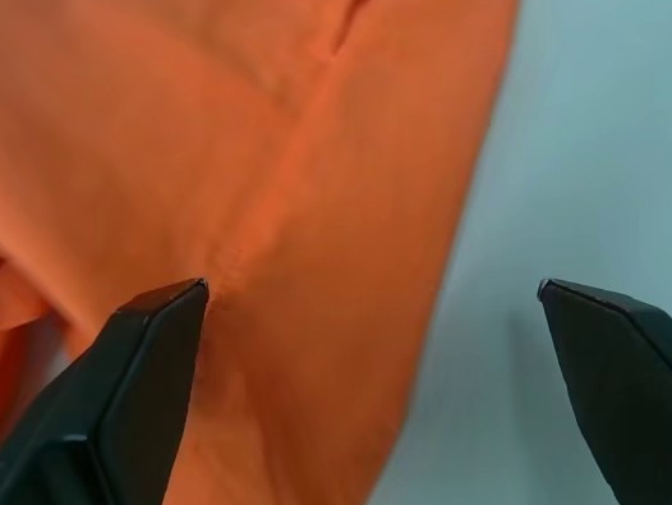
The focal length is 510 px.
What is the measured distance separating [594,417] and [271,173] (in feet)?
0.272

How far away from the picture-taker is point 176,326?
82 millimetres

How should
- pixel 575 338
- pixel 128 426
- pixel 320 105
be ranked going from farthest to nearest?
pixel 320 105
pixel 575 338
pixel 128 426

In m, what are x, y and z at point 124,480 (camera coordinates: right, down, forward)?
(-0.027, 0.029, 0.063)

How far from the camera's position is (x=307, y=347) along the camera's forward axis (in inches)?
4.13

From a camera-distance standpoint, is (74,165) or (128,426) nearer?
(128,426)

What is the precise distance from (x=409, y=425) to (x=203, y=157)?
7.6 cm

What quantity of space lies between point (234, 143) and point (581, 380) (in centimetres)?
8.9

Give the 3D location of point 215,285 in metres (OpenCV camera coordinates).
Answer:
(-0.025, 0.007, 0.106)

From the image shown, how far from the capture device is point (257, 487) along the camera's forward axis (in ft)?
0.315

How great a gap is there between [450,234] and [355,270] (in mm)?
27

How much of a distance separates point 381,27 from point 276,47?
1.06 inches

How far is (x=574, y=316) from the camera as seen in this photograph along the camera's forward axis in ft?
0.302

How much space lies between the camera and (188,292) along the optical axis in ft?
0.292

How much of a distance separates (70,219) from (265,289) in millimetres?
42

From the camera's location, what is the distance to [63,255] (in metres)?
0.099

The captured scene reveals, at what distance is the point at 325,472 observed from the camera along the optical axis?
0.100m

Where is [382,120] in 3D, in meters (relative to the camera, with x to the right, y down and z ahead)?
(0.011, -0.031, 0.121)

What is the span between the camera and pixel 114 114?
4.45 inches

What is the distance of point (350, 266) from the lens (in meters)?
0.106

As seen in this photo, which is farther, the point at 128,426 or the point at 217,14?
the point at 217,14

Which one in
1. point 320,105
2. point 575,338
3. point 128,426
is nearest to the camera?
point 128,426

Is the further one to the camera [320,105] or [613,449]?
[320,105]
